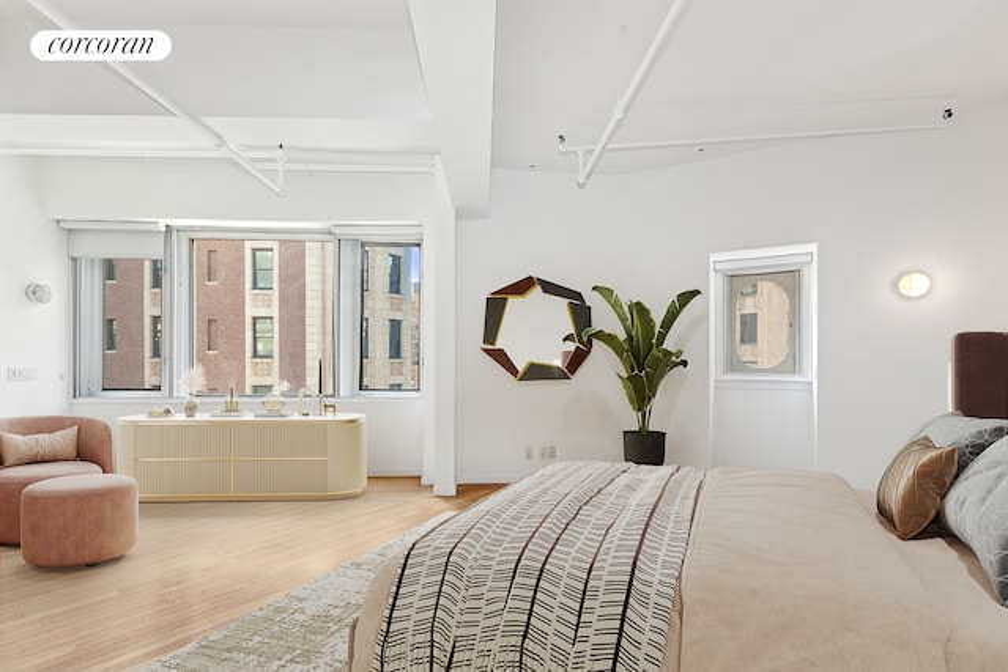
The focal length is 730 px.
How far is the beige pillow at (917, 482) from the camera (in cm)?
231.8
